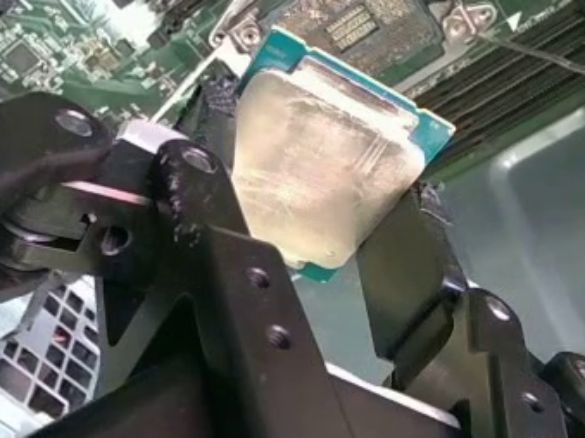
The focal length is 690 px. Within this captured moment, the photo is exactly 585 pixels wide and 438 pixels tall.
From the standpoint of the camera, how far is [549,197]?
0.943ft

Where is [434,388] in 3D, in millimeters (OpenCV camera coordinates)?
(22, 27, 110)

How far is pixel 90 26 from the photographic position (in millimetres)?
281

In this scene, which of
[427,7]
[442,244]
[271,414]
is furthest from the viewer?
[427,7]

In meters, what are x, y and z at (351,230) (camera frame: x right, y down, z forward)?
(0.013, 0.003, 0.157)

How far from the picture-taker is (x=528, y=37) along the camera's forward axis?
0.939 ft

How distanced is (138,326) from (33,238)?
20mm

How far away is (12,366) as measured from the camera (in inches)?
12.35

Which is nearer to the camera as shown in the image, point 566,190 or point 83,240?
point 83,240

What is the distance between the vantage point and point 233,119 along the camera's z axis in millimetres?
134

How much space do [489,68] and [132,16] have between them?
15.1 cm

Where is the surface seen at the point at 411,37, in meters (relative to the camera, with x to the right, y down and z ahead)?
(0.049, -0.075, 0.284)

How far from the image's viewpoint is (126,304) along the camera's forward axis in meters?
0.108

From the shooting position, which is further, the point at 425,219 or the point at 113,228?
the point at 425,219

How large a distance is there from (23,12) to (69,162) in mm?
212

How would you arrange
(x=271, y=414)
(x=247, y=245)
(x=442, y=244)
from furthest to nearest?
(x=442, y=244) > (x=247, y=245) > (x=271, y=414)

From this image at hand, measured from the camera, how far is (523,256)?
27.2 centimetres

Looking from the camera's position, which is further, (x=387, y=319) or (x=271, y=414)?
(x=387, y=319)

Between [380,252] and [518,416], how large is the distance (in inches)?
2.54

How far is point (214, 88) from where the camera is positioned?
0.457ft

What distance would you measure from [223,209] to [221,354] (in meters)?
0.033

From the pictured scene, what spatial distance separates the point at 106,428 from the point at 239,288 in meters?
0.024

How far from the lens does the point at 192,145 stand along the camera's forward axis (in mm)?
118
